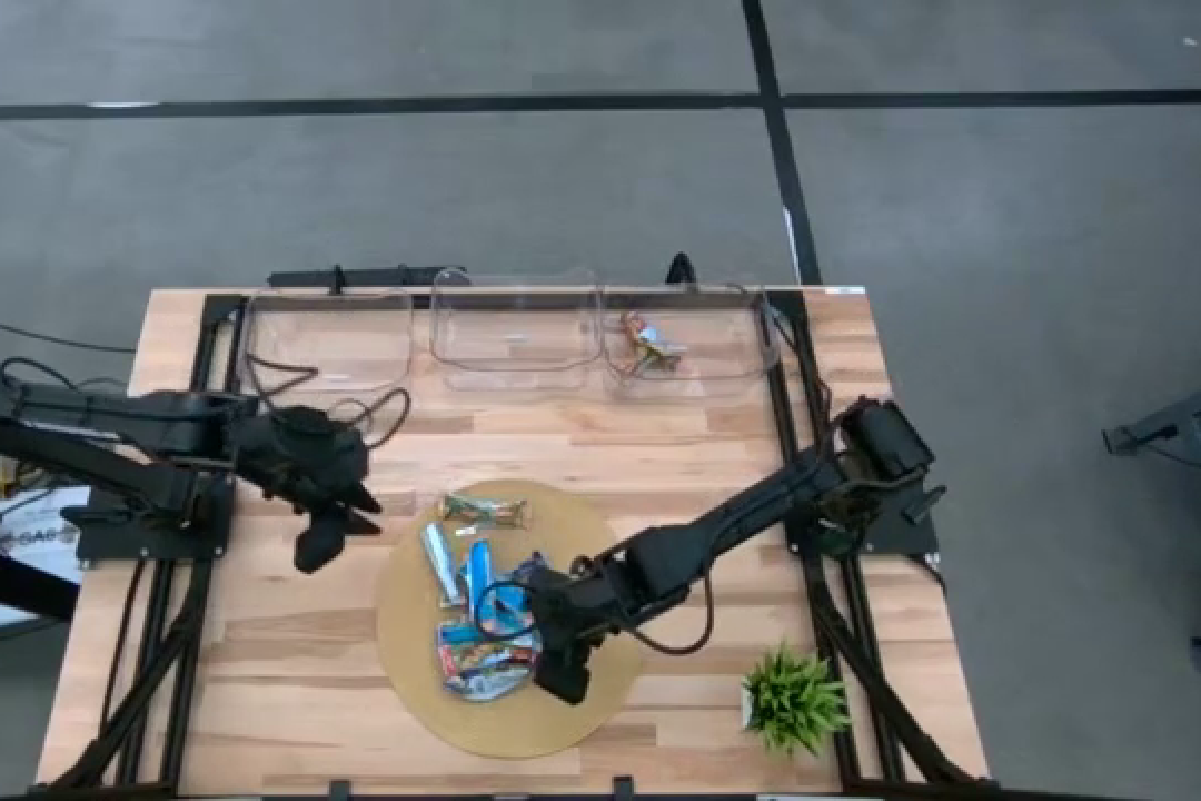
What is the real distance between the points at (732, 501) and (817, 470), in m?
0.084
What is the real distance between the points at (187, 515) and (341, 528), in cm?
28.7
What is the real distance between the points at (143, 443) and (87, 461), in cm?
20.7
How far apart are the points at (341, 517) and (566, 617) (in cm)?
26.4
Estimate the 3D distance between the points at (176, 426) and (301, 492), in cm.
14.8
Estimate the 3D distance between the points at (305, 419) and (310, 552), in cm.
14.6
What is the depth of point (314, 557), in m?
0.734
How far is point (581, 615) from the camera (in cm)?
71.6
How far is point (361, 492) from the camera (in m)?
0.842
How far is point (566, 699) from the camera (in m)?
0.795
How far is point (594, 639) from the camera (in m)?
0.828
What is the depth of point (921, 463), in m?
0.660
